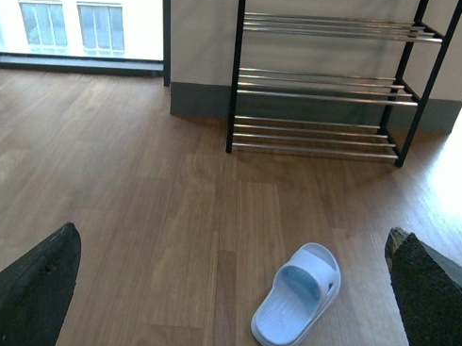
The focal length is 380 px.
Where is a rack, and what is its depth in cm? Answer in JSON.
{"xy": [249, 132], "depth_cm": 120.0}
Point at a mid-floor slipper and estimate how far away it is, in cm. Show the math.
Pixel: (305, 286)
Edge pixels: (273, 281), (319, 316)
Span in pixels = √((319 − 273)² + (316 − 281)²) = 58 px
True span ≈ 9.3 cm
Distance = focal length × true span ÷ span in pixels = 380 × 9.3 ÷ 58 = 60.9 cm
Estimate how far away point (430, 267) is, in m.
0.081
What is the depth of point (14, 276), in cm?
7.6
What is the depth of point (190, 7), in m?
1.052
